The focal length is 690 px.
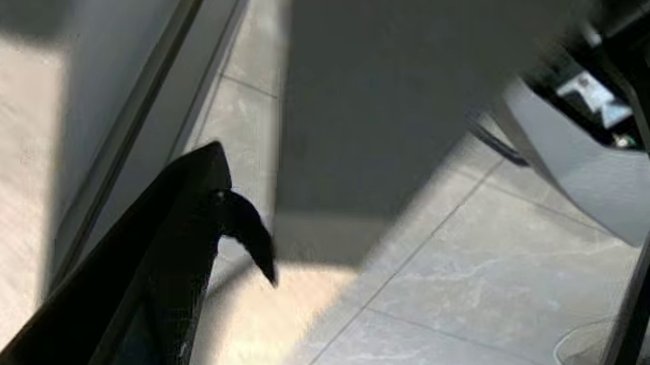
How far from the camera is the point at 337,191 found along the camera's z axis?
0.130 m

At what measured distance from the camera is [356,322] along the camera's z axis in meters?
1.800

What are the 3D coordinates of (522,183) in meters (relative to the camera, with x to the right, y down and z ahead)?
(0.374, 0.000, 1.275)

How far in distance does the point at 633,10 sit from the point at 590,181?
9.96 inches

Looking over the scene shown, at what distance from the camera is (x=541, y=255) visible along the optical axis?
4.690 feet

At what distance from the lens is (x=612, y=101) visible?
2.760ft

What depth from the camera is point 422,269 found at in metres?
1.564

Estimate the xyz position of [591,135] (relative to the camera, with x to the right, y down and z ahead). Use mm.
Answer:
(343, -62, 852)

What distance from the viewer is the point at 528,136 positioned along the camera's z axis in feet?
2.878

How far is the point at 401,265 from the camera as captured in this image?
156.7 centimetres

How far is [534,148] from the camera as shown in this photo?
0.890m

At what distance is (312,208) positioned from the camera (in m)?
0.133

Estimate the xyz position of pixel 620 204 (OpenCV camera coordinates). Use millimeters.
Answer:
(411, 30, 916)
